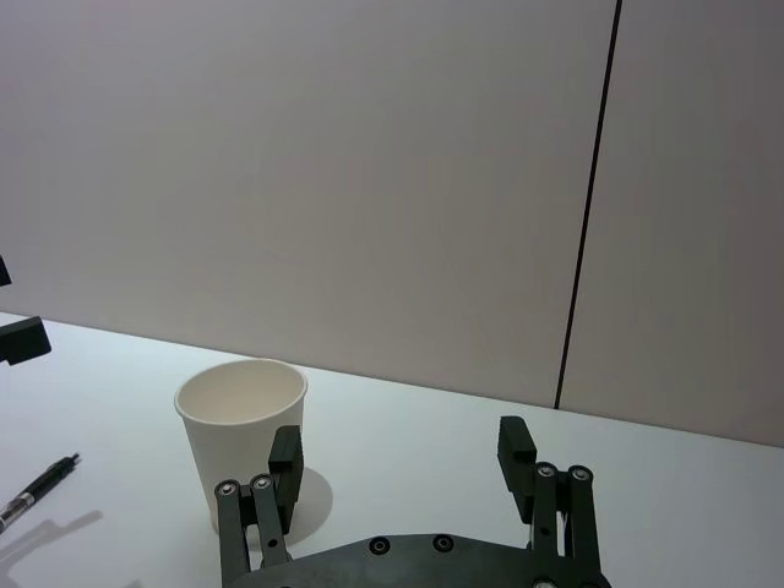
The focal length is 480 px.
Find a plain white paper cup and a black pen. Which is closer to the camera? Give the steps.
Plain white paper cup: at (233, 407), depth ≈ 37.1 cm
Black pen: at (61, 468), depth ≈ 41.1 cm
Depths: 37.1 < 41.1
Closer: plain white paper cup
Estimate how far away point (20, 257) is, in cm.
67.5
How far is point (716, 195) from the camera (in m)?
0.403
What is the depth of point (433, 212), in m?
0.482
